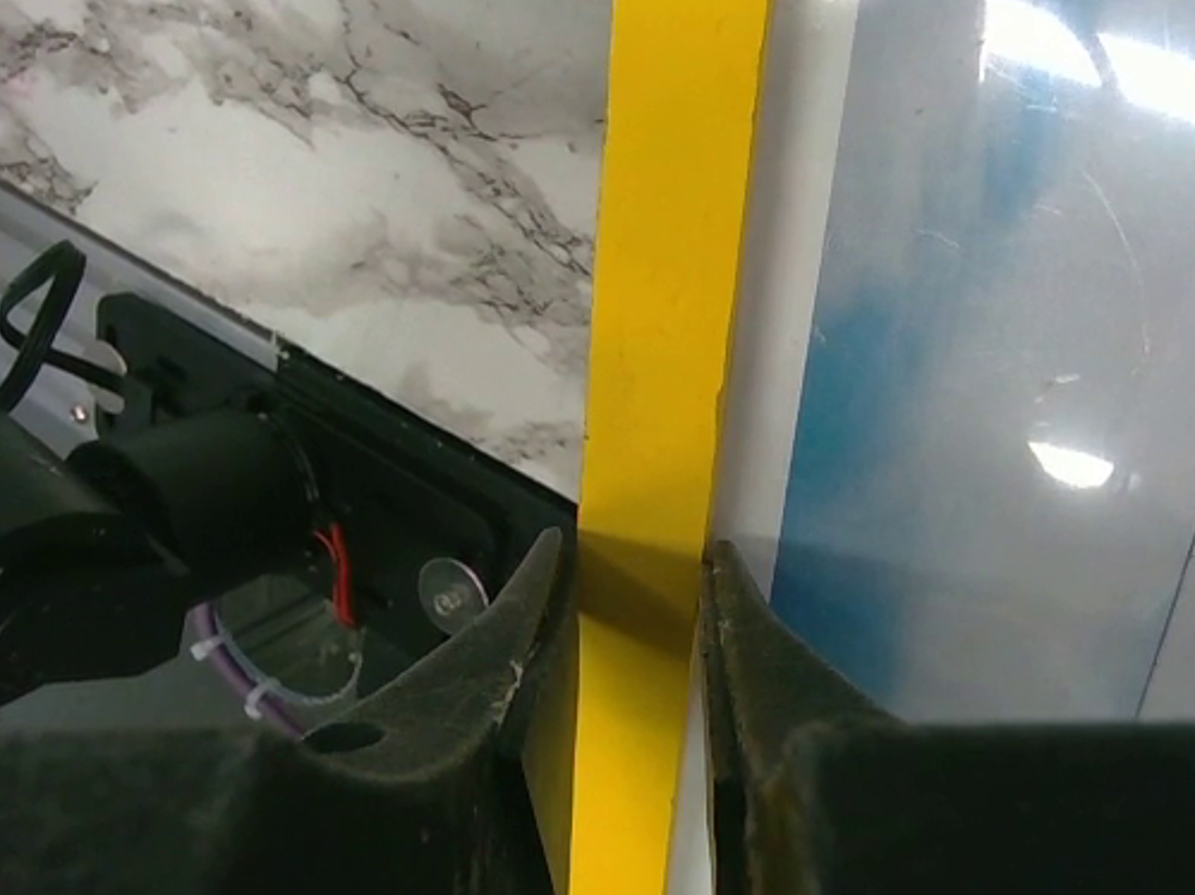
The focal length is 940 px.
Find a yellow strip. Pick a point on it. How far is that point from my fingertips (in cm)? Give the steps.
Where the fingertips would meet: at (658, 563), depth ~ 14.9 cm
Yellow strip: at (688, 147), depth ~ 11.6 cm
Ahead = object depth - fingertip depth = 11.6 - 14.9 = -3.3 cm
Right of the fingertips ~ 0.5 cm
Down from the fingertips ~ -5.6 cm
Distance = sqrt(ahead**2 + right**2 + down**2) = sqrt((-3.3)**2 + 0.5**2 + (-5.6)**2) = 6.5 cm
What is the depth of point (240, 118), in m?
0.31
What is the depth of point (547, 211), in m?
0.27
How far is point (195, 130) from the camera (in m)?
0.32
